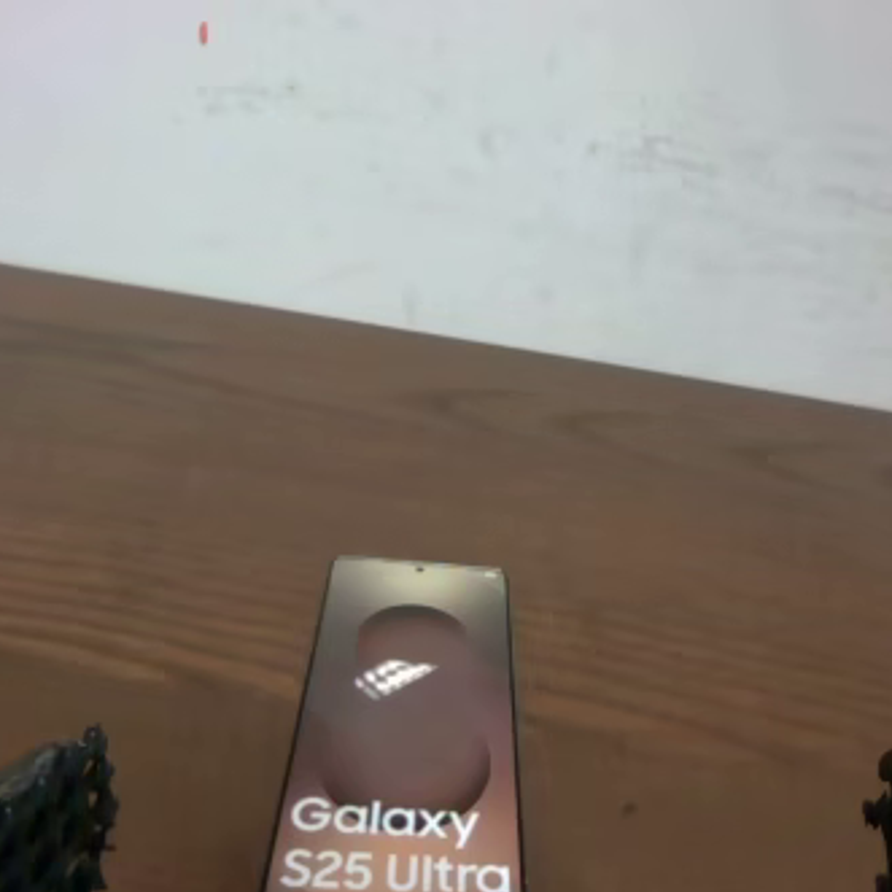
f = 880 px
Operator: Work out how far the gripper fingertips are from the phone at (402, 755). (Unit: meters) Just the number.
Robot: 0.205
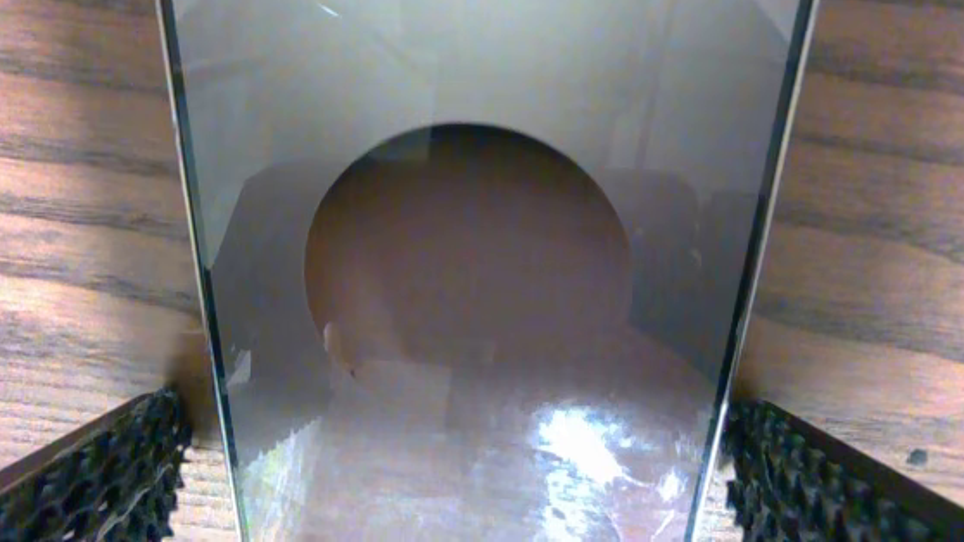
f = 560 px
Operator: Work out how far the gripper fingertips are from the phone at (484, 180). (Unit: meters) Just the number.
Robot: 0.045
